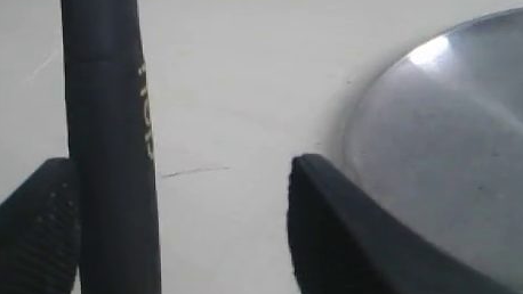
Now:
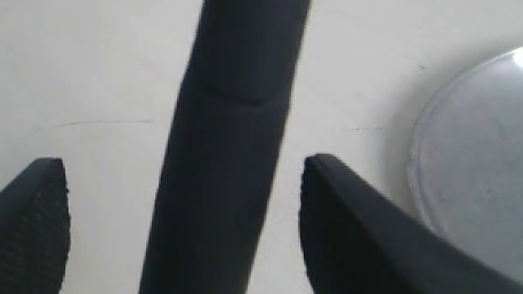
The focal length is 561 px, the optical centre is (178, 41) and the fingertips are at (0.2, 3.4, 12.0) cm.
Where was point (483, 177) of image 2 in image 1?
[409, 163]
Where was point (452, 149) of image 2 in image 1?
[381, 145]
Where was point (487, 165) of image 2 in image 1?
[411, 152]
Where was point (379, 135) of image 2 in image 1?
[320, 148]
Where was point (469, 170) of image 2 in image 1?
[398, 160]
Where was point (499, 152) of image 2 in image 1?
[420, 138]
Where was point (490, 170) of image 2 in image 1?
[414, 156]
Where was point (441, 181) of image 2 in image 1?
[376, 176]
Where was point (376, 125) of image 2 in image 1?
[316, 141]
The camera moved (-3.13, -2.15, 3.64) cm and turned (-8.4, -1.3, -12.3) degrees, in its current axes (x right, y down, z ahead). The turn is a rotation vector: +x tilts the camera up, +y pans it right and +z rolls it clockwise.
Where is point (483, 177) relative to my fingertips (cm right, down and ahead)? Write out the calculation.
Same point in image 1: (409, 163)
Lens distortion: small
Without the rotation = (409, 163) rotated by (8.4, 1.3, 12.3) degrees = (395, 127)
Disparity in x = 395 - 483 = -88 px
Pixels from centre = 395 - 178 = 217 px
Depth = (focal length * move right - pixels from centre * move ahead) / disparity = (561 * (-3.13) - 217 * 3.64) / (-88) = (-1755.93 - 789.88) / (-88) = -2545.81 / (-88) = 28.9 cm
Right of the camera ≈ 15.5 cm
Down from the camera ≈ 6.9 cm
From the fingertips = (right, down, depth) - fingertips = (15.5, 6.9, 28.9) - (0.2, 3.4, 12.0) = (15.3, 3.5, 16.9) cm
Between the fingers? no
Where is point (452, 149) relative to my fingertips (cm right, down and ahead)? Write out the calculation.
Same point in image 1: (381, 145)
Lens distortion: small
Without the rotation = (381, 145) rotated by (8.4, 1.3, 12.3) degrees = (373, 104)
Disparity in x = 373 - 452 = -79 px
Pixels from centre = 373 - 178 = 195 px
Depth = (focal length * move right - pixels from centre * move ahead) / disparity = (561 * (-3.13) - 195 * 3.64) / (-79) = (-1755.93 - 709.8) / (-79) = -2465.73 / (-79) = 31.2 cm
Right of the camera ≈ 15.1 cm
Down from the camera ≈ 6.0 cm
From the fingertips = (right, down, depth) - fingertips = (15.1, 6.0, 31.2) - (0.2, 3.4, 12.0) = (14.9, 2.6, 19.2) cm
Between the fingers? no
